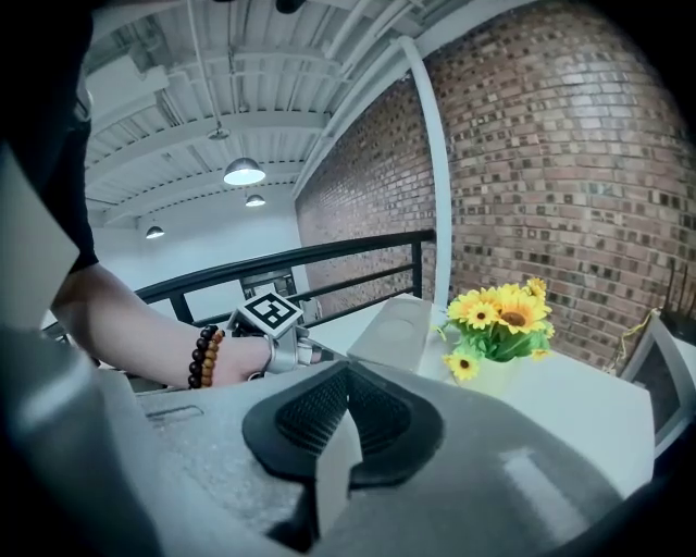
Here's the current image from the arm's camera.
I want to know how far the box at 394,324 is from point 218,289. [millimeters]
About 5983 millimeters apart.
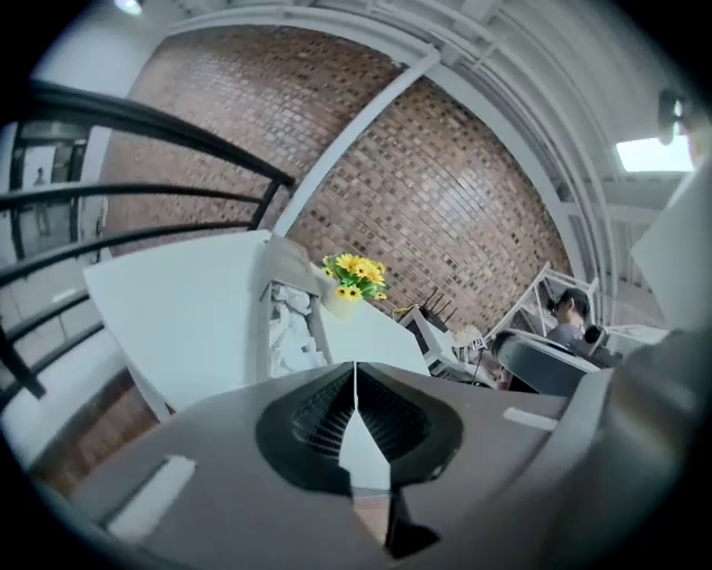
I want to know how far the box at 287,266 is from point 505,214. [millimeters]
About 1734 millimeters apart.
